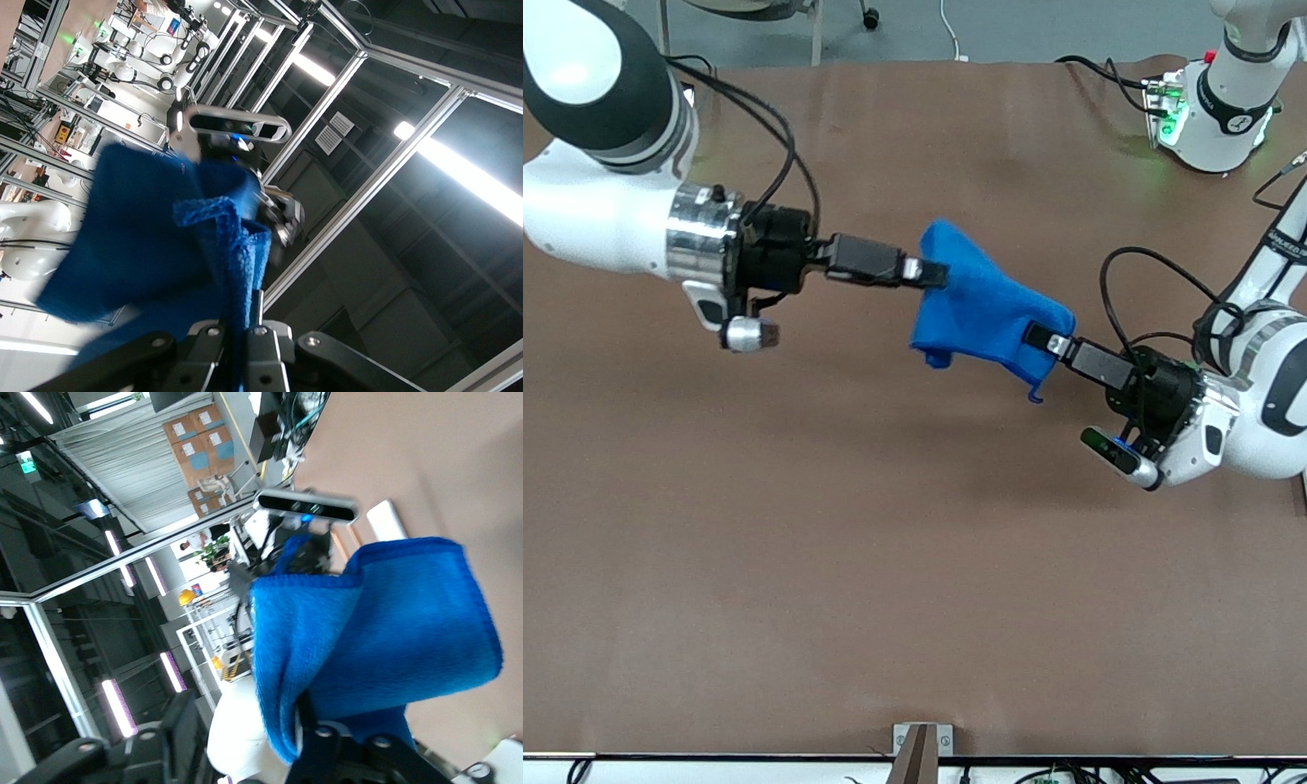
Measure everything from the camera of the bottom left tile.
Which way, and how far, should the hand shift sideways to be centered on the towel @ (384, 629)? About 69 mm right.
